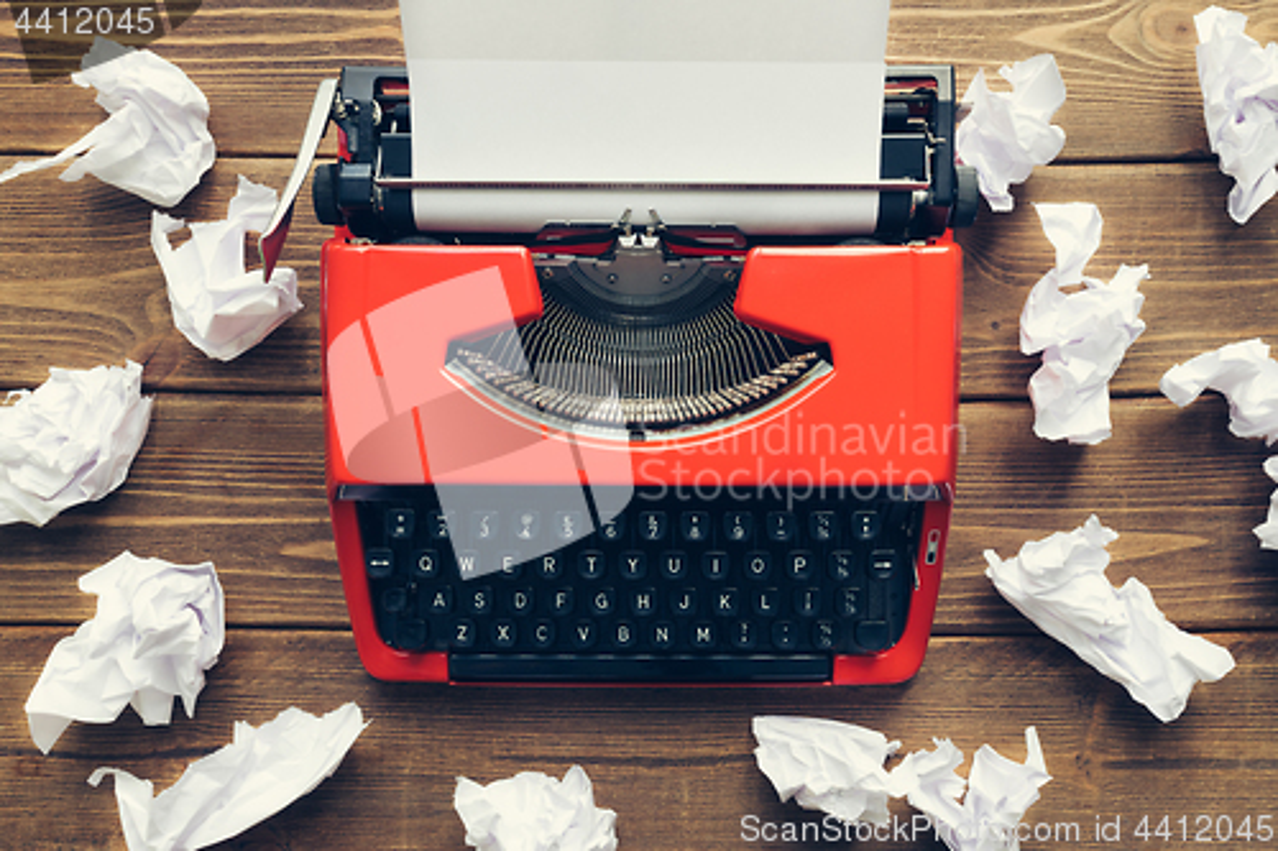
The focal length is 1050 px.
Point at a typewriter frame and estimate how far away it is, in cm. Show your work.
Pixel: (762, 300)
Opposite edges: (323, 325), (957, 382)
Apparent size = √((957 − 323)² + (382 − 325)²) = 637 px
Real size ≈ 27.1 cm
Depth = focal length × real size ÷ apparent size = 1050 × 27.1 ÷ 637 = 44.7 cm
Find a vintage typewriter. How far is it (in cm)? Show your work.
Pixel: (637, 415)
Opposite edges: (325, 399), (959, 435)
Apparent size = √((959 − 325)² + (435 − 399)²) = 635 px
Real size ≈ 27.9 cm
Depth = focal length × real size ÷ apparent size = 1050 × 27.9 ÷ 635 = 46.1 cm
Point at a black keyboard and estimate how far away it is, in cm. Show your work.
Pixel: (640, 583)
Opposite edges: (369, 578), (911, 583)
Apparent size = √((911 − 369)² + (583 − 578)²) = 542 px
Real size ≈ 25.6 cm
Depth = focal length × real size ÷ apparent size = 1050 × 25.6 ÷ 542 = 49.6 cm
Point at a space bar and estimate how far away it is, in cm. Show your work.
Pixel: (637, 670)
Opposite edges: (448, 665), (831, 670)
Apparent size = √((831 − 448)² + (670 − 665)²) = 383 px
Real size ≈ 18.6 cm
Depth = focal length × real size ÷ apparent size = 1050 × 18.6 ÷ 383 = 51.0 cm
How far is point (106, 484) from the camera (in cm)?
54.0
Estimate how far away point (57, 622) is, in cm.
54.6
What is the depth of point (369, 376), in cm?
45.0
